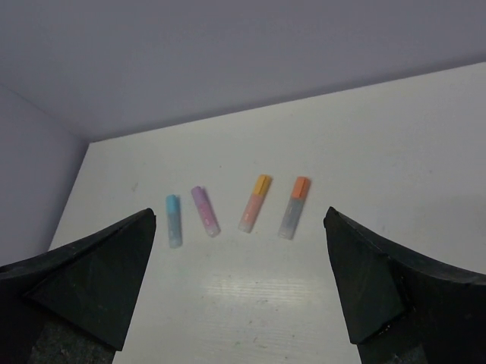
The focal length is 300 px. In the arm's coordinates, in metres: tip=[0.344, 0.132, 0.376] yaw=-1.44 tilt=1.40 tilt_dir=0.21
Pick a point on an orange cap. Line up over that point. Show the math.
Orange cap: pixel (302, 183)
Where the gripper would land: (353, 303)
Offset right in the picture ≈ -0.057 m
Offset up in the picture ≈ 0.206 m
Picture right, in the arm's axes = (cos(yaw), sin(yaw)) = (cos(-1.44), sin(-1.44)) = (0.130, -0.991)
Picture up, in the arm's axes = (-sin(yaw), cos(yaw)) = (0.991, 0.130)
Move = offset right × picture right + offset up × picture up = -0.057 × (0.130, -0.991) + 0.206 × (0.991, 0.130) = (0.197, 0.083) m
Target = tip + move = (0.344, 0.132) + (0.197, 0.083) = (0.541, 0.215) m
Length of the move = √(0.197² + 0.083²) = 0.214 m
Lined up to begin with (within 0.02 m)? 0.214 ≥ 0.02, so no
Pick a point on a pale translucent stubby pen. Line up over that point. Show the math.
Pale translucent stubby pen: pixel (250, 214)
Where the gripper would land: (353, 303)
Offset right in the picture ≈ -0.160 m
Offset up in the picture ≈ 0.163 m
Picture right, in the arm's axes = (cos(yaw), sin(yaw)) = (cos(-1.44), sin(-1.44)) = (0.130, -0.991)
Picture up, in the arm's axes = (-sin(yaw), cos(yaw)) = (0.991, 0.130)
Move = offset right × picture right + offset up × picture up = -0.160 × (0.130, -0.991) + 0.163 × (0.991, 0.130) = (0.141, 0.180) m
Target = tip + move = (0.344, 0.132) + (0.141, 0.180) = (0.485, 0.312) m
Length of the move = √(0.141² + 0.180²) = 0.229 m
Lined up to begin with (within 0.02 m)? 0.229 ≥ 0.02, so no
